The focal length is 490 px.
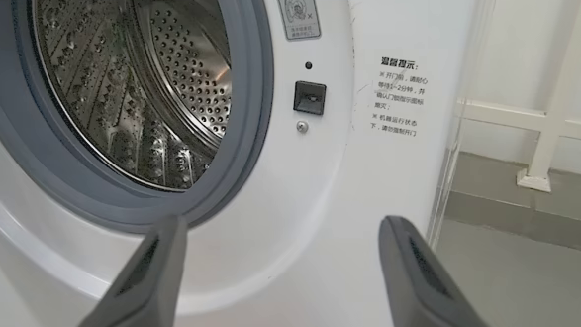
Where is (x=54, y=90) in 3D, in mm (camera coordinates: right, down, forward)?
(-288, -88, 579)

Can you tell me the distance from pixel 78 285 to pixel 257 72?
0.329m

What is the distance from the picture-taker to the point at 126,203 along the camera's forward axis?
0.488 meters

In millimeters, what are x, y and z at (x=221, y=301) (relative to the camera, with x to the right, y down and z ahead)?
(-66, 130, 444)

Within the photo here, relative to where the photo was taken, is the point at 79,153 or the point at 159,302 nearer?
the point at 159,302

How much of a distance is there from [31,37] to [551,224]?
3.636ft

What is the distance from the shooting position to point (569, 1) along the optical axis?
116.1cm

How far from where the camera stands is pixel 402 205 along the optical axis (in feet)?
1.118

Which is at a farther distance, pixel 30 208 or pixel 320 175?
pixel 30 208

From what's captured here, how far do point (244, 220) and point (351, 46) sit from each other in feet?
0.589

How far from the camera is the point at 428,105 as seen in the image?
312 millimetres

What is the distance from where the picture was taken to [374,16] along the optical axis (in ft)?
1.003

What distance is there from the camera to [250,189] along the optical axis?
410 mm

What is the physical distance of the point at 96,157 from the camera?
58.3 cm

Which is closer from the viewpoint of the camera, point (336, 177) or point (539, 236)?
point (336, 177)

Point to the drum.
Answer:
(130,42)

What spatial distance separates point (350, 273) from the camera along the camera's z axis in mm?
376

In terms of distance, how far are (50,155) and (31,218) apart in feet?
0.261
